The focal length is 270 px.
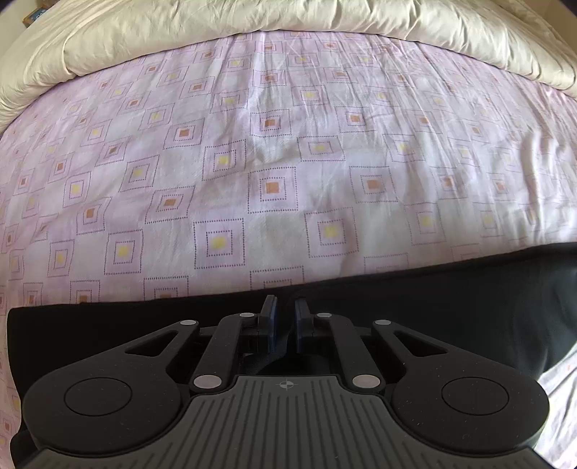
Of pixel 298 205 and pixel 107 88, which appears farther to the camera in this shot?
pixel 107 88

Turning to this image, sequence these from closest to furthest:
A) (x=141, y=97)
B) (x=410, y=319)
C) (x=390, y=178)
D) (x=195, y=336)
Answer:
(x=195, y=336) → (x=410, y=319) → (x=390, y=178) → (x=141, y=97)

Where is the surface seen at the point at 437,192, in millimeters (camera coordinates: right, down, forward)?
(144, -46, 221)

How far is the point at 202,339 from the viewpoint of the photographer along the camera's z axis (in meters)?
0.09

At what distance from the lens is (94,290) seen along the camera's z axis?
18.6 cm

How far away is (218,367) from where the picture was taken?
0.216 ft

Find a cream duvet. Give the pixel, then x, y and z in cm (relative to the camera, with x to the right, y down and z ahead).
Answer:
(252, 21), at (-4.7, -30.7, 28.0)

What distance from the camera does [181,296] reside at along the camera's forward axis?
0.589 ft

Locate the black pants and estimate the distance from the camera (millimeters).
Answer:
(432,295), 176 millimeters

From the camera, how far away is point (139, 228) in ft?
0.67

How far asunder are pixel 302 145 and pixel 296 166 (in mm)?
25

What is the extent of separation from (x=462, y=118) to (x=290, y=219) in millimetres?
271

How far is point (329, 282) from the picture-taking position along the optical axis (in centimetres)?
18.8

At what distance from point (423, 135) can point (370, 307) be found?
199 millimetres

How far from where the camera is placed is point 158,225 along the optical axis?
0.675 ft

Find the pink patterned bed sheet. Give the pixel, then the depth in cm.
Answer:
(252, 162), 22.5 cm

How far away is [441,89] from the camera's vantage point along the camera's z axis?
0.28m

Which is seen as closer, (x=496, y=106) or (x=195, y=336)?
(x=195, y=336)

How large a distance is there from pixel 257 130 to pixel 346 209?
4.47 inches

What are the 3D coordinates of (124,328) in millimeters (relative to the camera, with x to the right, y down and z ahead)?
(-114, 62, 158)
